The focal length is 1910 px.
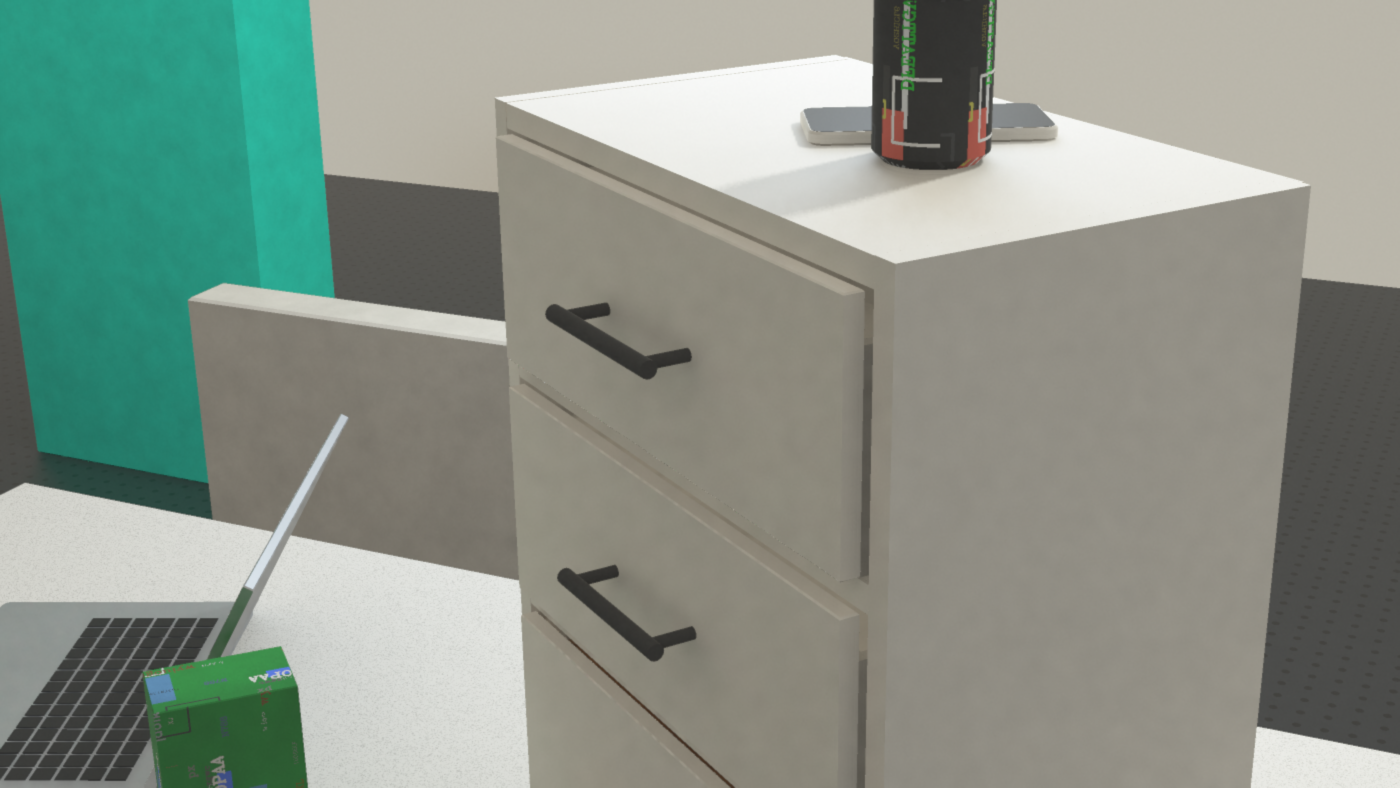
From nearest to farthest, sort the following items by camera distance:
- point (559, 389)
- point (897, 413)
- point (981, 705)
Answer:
point (897, 413), point (981, 705), point (559, 389)

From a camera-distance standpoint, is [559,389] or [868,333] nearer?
[559,389]

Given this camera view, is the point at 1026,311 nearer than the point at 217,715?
Yes

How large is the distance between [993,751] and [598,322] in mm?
340

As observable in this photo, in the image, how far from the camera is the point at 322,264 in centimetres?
407.0

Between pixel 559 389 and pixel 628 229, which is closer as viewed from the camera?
pixel 628 229

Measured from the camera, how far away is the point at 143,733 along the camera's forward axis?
1.489 metres

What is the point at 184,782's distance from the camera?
126.0 centimetres

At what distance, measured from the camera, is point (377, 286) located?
17.944ft

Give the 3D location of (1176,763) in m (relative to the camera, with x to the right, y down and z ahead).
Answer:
(0.269, 0.209, 1.078)

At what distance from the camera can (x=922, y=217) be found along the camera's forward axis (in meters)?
0.946

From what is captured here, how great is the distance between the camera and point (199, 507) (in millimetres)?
4012

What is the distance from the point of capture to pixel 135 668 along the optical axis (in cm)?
158.8

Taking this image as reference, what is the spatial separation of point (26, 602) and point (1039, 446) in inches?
43.04

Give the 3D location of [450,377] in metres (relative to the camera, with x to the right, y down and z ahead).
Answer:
(-0.330, -0.022, 2.523)

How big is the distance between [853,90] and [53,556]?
0.992m

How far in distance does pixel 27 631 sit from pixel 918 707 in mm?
981

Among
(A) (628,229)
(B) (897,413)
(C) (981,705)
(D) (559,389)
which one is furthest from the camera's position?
(D) (559,389)

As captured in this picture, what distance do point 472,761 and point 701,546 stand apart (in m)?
0.478

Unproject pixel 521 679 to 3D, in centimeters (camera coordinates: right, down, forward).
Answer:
(-14.8, 23.7, 158.8)

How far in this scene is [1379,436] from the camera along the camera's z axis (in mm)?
4288

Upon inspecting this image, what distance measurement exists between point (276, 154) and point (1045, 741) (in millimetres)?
3114

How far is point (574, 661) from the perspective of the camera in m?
1.267
